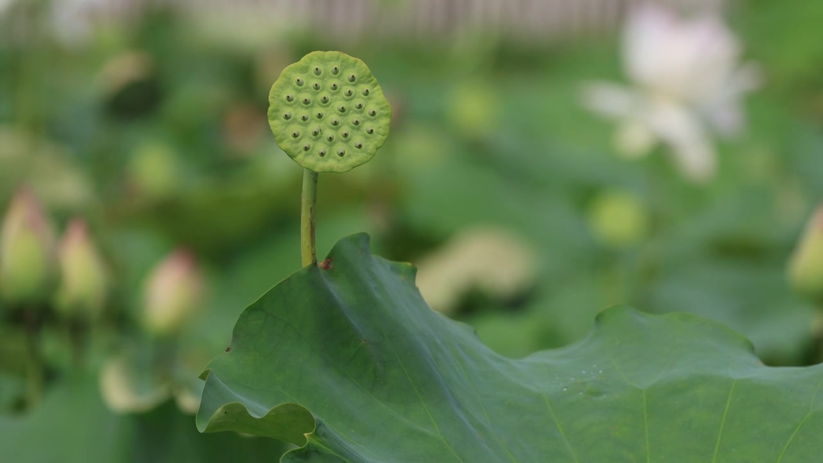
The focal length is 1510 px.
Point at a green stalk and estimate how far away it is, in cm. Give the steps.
Location: (308, 217)
Edge pixels: (307, 264), (308, 170)
Span in pixels = √((308 - 307)² + (264 - 170)²) = 94 px
Actual span ≈ 6.6 cm
Distance = focal length · actual span / span in pixels = 1510 · 6.6 / 94 = 106.0 cm
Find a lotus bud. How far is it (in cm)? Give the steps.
Location: (81, 273)
Edge pixels: (76, 219), (84, 316)
Span in pixels = √((84 - 76)² + (316 - 219)²) = 97 px
Actual span ≈ 10.0 cm
Distance = focal length · actual span / span in pixels = 1510 · 10.0 / 97 = 155.7 cm
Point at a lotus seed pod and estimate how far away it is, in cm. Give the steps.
Location: (329, 112)
Edge pixels: (288, 66), (370, 158)
Span in pixels = √((370 - 288)² + (158 - 66)²) = 123 px
Actual span ≈ 8.4 cm
Distance = focal length · actual span / span in pixels = 1510 · 8.4 / 123 = 103.1 cm
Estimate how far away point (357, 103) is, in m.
1.024
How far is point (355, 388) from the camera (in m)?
1.101
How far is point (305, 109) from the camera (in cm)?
102.1
